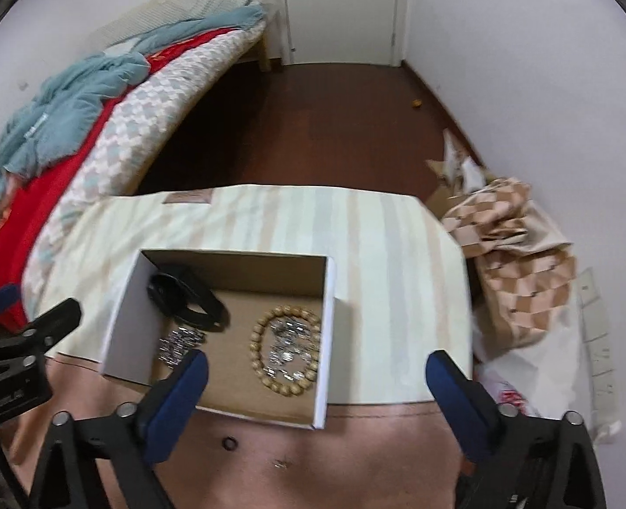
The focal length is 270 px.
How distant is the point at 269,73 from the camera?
66.68 inches

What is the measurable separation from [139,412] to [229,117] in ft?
5.109

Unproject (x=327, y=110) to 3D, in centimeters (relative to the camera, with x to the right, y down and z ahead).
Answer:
(7.5, -77.1, 130.1)

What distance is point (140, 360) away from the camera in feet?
0.668

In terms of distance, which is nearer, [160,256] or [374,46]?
[160,256]

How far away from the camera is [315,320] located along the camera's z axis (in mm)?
239

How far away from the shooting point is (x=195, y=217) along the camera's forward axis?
31.8cm

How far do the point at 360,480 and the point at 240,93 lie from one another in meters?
1.908

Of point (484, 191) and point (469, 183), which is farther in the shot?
point (469, 183)

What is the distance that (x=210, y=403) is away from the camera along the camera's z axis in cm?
20.5

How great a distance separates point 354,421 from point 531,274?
1.866 feet

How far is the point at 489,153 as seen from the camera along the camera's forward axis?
878 mm

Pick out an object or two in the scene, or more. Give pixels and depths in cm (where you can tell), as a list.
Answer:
- open white cardboard box (329, 328): 16.9 cm
- small dark ring (229, 442)
- black band (191, 297)
- silver chain (178, 344)
- wooden bead bracelet (258, 346)
- pink cloth (362, 482): 16.3 cm

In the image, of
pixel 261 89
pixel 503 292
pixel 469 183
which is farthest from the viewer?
pixel 261 89

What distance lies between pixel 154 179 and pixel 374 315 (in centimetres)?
121.3

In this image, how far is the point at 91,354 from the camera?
0.728 ft

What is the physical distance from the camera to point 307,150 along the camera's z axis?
3.620 feet

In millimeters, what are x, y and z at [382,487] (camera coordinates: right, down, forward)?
(59, 194, 158)
